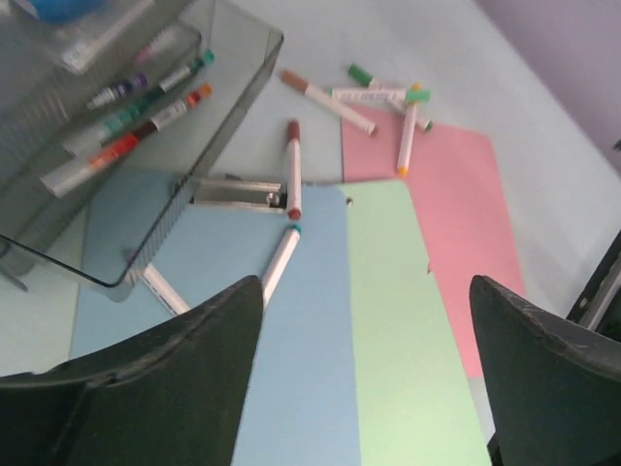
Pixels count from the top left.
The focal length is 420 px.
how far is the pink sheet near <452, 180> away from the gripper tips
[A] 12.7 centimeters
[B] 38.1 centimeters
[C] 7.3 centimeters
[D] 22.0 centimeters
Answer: B
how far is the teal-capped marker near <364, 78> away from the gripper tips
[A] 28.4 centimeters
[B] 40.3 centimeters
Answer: B
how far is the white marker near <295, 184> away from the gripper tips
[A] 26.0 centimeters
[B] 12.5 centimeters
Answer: A
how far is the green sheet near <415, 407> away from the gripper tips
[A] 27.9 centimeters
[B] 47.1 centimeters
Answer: A
